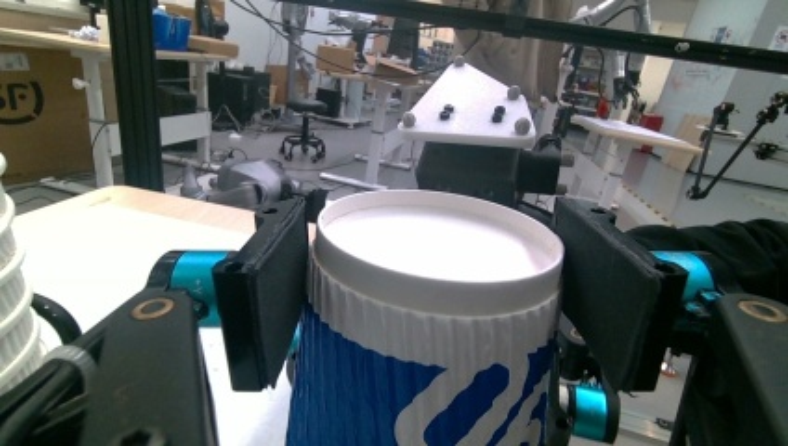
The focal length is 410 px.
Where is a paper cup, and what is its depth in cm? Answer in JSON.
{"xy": [430, 314], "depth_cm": 7.2}
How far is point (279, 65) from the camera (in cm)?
440.4
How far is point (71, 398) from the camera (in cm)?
6.1
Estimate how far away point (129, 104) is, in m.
1.173
